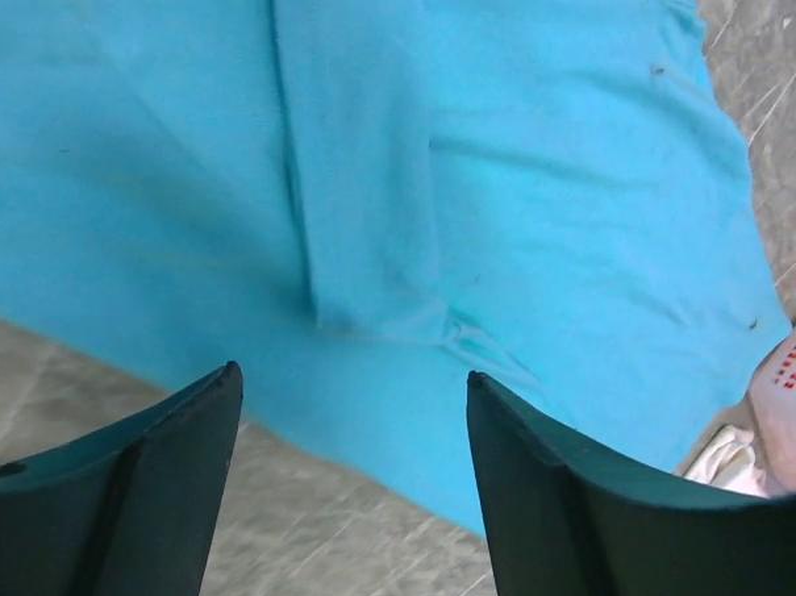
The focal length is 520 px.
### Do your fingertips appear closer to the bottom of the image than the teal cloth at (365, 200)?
yes

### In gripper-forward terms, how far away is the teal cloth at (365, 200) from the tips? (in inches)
3.6

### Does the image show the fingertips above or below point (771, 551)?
above

